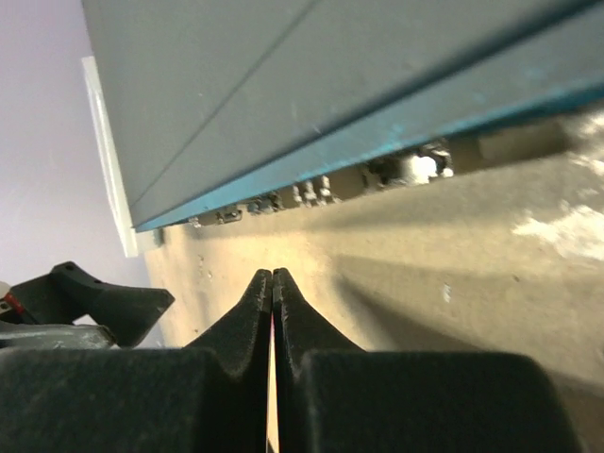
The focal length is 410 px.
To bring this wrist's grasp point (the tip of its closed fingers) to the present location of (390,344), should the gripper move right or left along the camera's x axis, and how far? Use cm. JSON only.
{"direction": "right", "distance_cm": 3.9}

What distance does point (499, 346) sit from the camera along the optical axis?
9.3 centimetres

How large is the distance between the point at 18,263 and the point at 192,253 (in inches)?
19.94

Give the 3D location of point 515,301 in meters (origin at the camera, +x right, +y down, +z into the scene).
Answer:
(0.044, 0.016, 0.087)

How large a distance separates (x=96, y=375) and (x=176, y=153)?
130 mm

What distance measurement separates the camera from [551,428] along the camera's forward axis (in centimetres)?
3.1

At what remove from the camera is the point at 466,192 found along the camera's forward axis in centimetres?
9.2

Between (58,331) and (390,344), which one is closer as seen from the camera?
(390,344)

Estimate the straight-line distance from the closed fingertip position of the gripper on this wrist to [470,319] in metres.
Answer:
0.071

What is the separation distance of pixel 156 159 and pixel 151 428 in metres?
0.177

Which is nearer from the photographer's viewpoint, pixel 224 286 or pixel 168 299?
pixel 224 286

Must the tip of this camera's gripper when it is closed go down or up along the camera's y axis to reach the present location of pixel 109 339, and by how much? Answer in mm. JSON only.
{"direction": "down", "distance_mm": 44}

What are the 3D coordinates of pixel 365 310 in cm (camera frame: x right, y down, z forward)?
(2.1, 2.8, 13.7)

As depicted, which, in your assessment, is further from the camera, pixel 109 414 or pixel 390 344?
pixel 390 344

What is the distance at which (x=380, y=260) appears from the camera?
0.408 ft

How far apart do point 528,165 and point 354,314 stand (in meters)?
0.082

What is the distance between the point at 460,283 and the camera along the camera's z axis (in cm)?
9.9

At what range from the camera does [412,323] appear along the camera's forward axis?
11.8 centimetres

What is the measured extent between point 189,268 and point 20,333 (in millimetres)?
162

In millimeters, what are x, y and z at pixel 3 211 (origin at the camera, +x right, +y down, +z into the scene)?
(-512, -25, 665)

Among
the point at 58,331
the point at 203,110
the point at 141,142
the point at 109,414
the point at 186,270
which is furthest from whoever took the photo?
the point at 186,270

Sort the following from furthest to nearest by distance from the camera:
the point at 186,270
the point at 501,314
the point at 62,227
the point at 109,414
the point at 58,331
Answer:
the point at 62,227 → the point at 186,270 → the point at 58,331 → the point at 501,314 → the point at 109,414

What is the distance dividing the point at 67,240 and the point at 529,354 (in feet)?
2.569

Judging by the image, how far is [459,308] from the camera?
101 millimetres

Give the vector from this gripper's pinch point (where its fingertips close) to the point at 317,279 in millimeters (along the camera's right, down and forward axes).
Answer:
(17, -7, 16)

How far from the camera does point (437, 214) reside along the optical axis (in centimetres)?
10.1

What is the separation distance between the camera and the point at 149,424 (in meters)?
0.029
